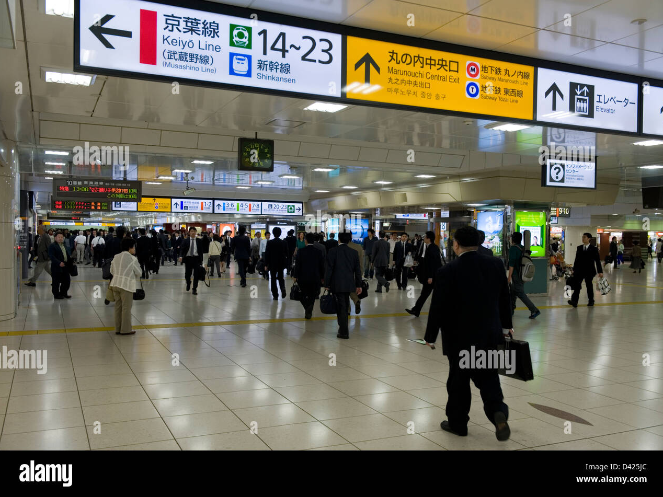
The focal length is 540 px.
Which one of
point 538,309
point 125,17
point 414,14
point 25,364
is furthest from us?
point 538,309

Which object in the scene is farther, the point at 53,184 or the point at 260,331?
the point at 53,184

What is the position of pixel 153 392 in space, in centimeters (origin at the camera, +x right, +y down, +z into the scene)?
(-169, 136, 513)

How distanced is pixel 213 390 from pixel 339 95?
9.83 ft

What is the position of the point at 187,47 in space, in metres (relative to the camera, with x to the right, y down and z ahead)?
(-1.08, -1.51, 4.07)

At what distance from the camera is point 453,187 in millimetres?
16552

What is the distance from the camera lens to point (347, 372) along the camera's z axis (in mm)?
5972

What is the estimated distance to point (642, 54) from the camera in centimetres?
546

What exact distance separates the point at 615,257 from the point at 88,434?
105 ft

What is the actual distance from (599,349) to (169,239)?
25772 millimetres

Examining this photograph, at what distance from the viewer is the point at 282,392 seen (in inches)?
204

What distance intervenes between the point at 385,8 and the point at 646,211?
32.6 metres

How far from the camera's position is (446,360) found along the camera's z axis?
662 cm

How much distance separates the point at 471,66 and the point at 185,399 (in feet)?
13.5

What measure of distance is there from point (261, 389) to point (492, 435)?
2.23 meters

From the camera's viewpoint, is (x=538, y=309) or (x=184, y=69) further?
(x=538, y=309)

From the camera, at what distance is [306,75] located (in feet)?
14.7

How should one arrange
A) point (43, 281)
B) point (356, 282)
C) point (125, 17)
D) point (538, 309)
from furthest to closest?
point (43, 281)
point (538, 309)
point (356, 282)
point (125, 17)

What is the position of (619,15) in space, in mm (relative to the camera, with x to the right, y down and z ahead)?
(2476, -2002, 4645)

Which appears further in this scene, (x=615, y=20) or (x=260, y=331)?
(x=260, y=331)

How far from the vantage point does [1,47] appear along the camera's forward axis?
4.84 metres

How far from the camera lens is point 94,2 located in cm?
376

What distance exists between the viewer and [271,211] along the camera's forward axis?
23.2 m
